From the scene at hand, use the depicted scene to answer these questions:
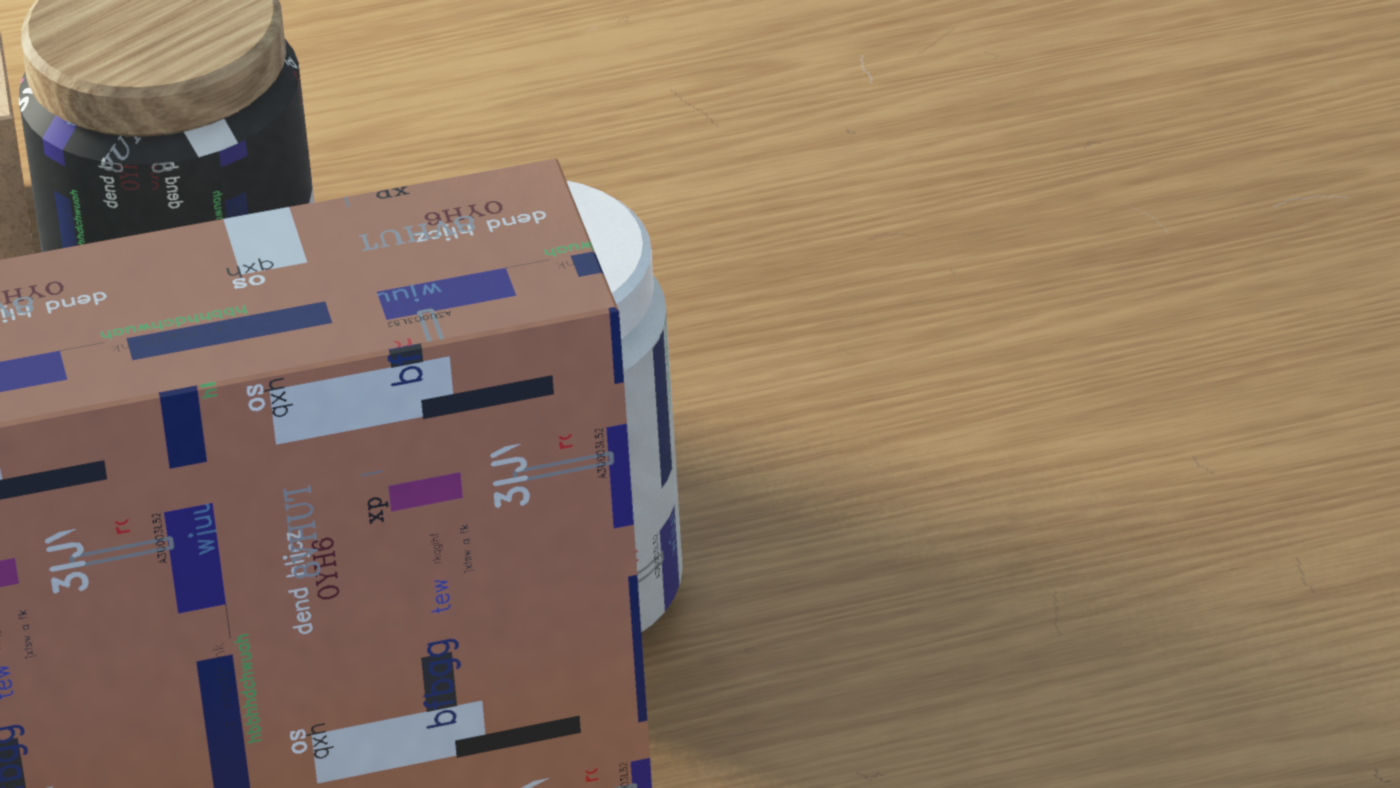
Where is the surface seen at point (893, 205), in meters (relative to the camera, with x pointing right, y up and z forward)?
(0.054, 0.052, 1.453)

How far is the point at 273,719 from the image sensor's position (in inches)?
45.32

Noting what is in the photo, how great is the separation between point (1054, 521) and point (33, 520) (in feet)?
1.092

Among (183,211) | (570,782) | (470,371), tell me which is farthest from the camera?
(183,211)

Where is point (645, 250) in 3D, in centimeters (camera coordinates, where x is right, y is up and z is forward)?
(-1.3, 3.5, 126.1)

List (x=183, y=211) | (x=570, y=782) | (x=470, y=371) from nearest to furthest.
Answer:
(x=470, y=371) < (x=570, y=782) < (x=183, y=211)

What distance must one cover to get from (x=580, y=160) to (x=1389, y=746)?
1.071ft

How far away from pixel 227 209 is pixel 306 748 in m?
0.205

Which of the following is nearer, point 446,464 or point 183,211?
point 446,464

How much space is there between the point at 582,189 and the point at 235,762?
19.6 cm

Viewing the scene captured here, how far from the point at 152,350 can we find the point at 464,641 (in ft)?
0.335

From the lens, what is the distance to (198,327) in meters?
1.109

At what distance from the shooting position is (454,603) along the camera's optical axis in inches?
45.05

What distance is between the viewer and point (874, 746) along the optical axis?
4.190 feet

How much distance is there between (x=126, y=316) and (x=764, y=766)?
237mm

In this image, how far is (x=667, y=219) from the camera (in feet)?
4.768

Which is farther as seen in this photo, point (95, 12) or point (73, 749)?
point (95, 12)

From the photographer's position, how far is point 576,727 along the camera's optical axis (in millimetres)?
1175

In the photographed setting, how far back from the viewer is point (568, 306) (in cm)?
110.9

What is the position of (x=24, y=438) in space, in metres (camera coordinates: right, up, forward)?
(-0.140, -0.009, 1.089)

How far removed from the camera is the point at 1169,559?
1.328 meters

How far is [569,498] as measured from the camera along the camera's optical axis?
1.135m
